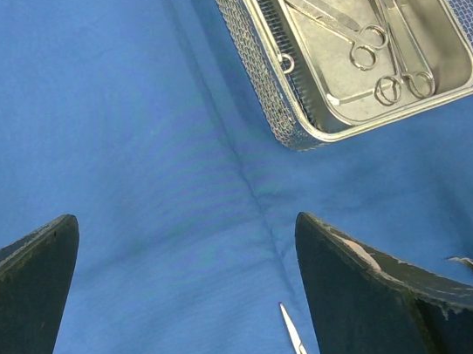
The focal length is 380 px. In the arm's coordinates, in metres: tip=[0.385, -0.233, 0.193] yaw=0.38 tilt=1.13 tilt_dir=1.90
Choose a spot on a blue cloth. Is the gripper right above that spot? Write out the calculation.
Blue cloth: at (33, 92)
Spot straight below the gripper: (165, 249)
Offset right in the image ≈ -0.117 m
Offset up in the image ≈ 0.135 m
Image right, in the arm's axes = (cos(yaw), sin(yaw)) = (cos(0.38), sin(0.38)) = (0.929, 0.371)
Image up, in the arm's axes = (-sin(yaw), cos(yaw)) = (-0.371, 0.929)
Move = offset right × image right + offset up × image up = -0.117 × (0.929, 0.371) + 0.135 × (-0.371, 0.929) = (-0.159, 0.082) m
New position = tip + move = (0.385, -0.233) + (-0.159, 0.082) = (0.226, -0.151) m
Distance to move = √((-0.159)² + 0.082²) = 0.179 m
Lined up (within 0.02 m)? 0.179 ≥ 0.02, so no
